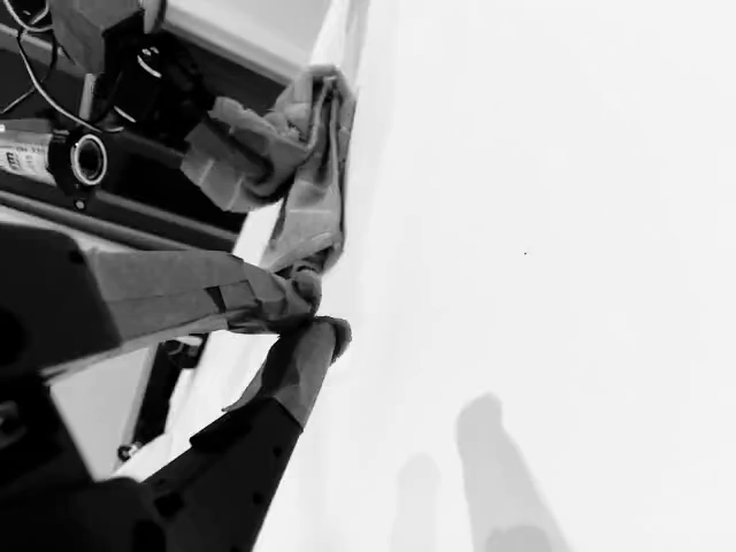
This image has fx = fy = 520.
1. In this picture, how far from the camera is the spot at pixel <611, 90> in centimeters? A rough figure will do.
15
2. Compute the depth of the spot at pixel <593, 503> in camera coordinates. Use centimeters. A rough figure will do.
12
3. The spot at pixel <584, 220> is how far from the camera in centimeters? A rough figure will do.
15
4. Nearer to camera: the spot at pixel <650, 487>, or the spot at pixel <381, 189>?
spot at pixel <650, 487>
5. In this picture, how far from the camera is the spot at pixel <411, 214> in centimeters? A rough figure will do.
25
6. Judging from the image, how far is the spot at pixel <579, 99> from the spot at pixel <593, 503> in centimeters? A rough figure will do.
12
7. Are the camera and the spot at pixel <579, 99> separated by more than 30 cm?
no
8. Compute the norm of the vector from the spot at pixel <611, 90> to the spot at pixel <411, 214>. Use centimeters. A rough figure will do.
11
